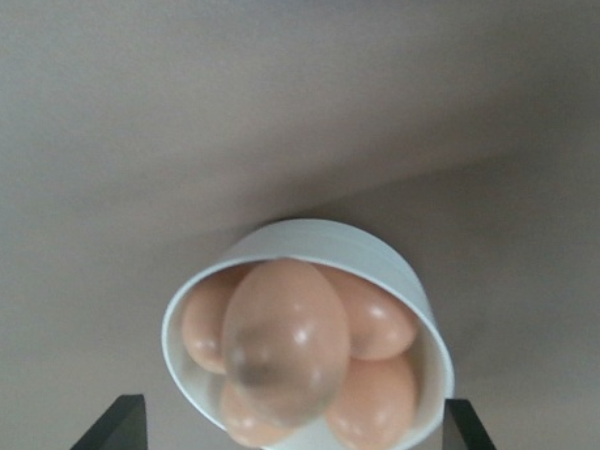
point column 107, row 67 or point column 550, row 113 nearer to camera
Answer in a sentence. That's point column 550, row 113.
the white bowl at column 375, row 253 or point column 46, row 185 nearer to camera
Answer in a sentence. That's the white bowl at column 375, row 253.
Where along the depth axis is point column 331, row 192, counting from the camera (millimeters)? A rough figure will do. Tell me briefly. 210 mm from the camera.
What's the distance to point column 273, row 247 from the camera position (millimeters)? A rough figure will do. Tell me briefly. Around 186 mm.
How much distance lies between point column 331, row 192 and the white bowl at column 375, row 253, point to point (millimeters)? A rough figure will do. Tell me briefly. Somewhere around 33 mm.
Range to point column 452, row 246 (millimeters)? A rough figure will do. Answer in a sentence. That's 211 mm.
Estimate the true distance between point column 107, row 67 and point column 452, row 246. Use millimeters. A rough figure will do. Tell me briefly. About 157 mm, straight-line.
